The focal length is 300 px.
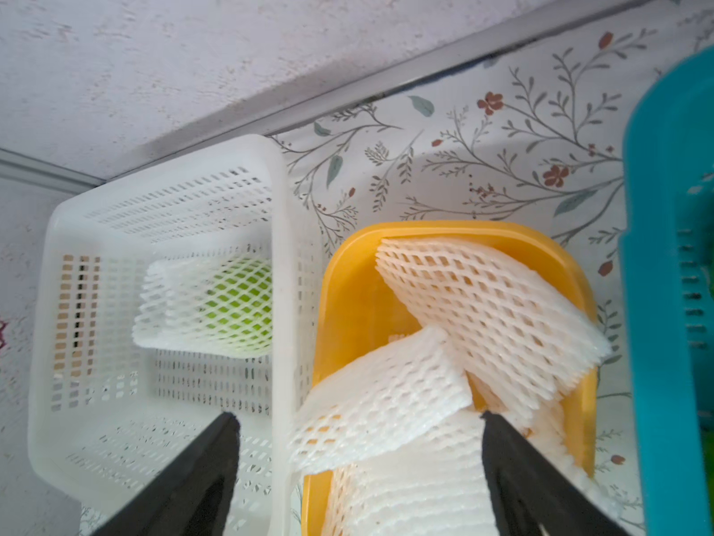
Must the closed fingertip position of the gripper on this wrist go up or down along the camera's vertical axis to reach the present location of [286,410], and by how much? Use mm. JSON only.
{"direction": "down", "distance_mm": 32}

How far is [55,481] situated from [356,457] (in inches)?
13.19

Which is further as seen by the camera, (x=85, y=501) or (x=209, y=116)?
(x=209, y=116)

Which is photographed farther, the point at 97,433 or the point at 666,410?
the point at 97,433

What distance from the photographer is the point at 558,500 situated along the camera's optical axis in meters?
0.063

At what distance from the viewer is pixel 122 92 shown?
13.35 inches

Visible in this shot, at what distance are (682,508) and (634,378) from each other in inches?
1.60

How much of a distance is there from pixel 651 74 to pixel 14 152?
0.755 m

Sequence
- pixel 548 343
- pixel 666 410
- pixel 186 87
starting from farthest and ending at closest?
pixel 186 87
pixel 548 343
pixel 666 410

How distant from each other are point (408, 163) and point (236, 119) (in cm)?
25.4

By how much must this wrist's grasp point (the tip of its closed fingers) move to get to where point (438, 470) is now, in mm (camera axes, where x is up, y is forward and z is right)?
(-49, 60, 41)

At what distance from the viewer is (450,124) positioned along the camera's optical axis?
10.01 inches

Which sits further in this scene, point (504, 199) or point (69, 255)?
point (69, 255)

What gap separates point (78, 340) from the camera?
1.176 feet

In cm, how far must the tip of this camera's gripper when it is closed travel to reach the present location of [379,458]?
10.5

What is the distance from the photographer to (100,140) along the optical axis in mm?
427

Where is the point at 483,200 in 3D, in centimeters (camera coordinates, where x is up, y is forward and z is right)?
(5.0, 23.7, 10.2)

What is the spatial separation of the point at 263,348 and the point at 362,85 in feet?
0.861

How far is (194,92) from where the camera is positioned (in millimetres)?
344

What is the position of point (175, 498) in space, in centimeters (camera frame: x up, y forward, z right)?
(-4.6, 6.6, -3.9)

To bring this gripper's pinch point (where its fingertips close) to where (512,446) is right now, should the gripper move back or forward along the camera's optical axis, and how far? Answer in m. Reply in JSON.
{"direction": "back", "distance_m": 0.017}

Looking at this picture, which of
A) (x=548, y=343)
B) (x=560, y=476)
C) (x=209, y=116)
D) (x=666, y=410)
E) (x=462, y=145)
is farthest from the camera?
(x=209, y=116)

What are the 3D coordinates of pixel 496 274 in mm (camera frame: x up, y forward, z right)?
(-3, 163, 76)

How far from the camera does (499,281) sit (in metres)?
0.162

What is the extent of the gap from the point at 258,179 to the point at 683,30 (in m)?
0.312

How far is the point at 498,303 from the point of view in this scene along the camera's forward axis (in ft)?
0.527

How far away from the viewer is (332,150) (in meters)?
0.307
